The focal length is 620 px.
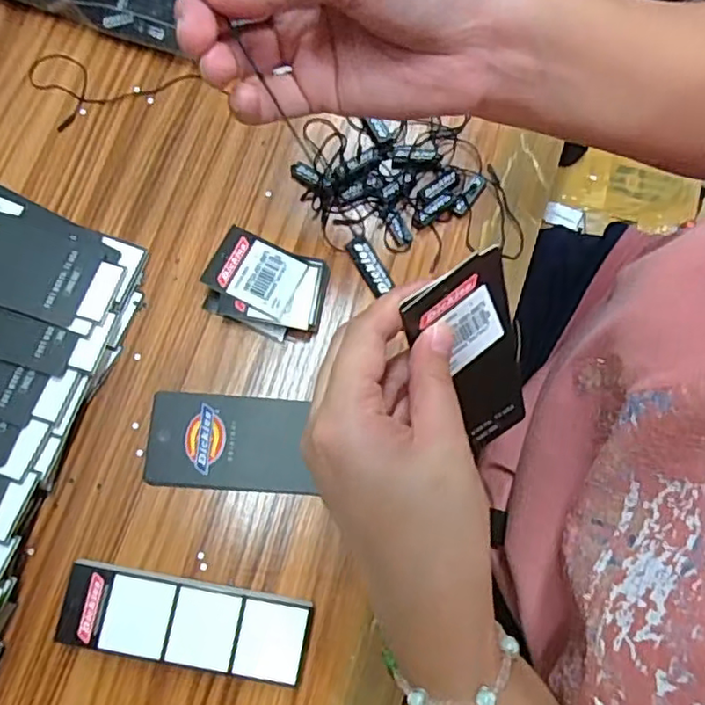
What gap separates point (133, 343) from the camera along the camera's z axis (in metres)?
0.35

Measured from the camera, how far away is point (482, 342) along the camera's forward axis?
268mm

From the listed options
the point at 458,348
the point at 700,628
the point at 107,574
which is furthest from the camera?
the point at 107,574

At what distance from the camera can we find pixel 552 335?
430 millimetres

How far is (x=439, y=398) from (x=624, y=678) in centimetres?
11.4

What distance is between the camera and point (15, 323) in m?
0.33

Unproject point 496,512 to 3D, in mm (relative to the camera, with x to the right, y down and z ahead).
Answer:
(95, 106, 412)

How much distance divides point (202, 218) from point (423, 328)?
17.8 cm

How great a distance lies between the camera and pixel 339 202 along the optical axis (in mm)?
365

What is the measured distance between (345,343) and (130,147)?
230 millimetres

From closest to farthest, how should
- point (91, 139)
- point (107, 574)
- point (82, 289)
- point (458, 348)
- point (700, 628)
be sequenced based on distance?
1. point (700, 628)
2. point (458, 348)
3. point (107, 574)
4. point (82, 289)
5. point (91, 139)

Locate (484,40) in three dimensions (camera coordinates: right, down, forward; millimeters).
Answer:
(46, -109, 217)

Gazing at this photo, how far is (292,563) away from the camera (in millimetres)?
325

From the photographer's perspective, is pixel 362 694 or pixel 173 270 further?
pixel 173 270

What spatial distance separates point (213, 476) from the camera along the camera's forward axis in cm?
33.1

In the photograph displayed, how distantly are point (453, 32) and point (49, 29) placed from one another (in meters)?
0.29

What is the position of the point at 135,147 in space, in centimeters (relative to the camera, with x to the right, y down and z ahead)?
(-13.0, -12.3, 37.2)

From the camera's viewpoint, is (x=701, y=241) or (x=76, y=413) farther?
(x=76, y=413)

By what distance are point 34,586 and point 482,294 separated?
0.878 ft

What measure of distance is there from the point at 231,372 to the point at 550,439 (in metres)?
0.18

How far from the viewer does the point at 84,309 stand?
334 millimetres

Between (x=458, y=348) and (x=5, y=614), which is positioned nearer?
(x=458, y=348)

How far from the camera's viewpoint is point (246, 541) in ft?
1.08
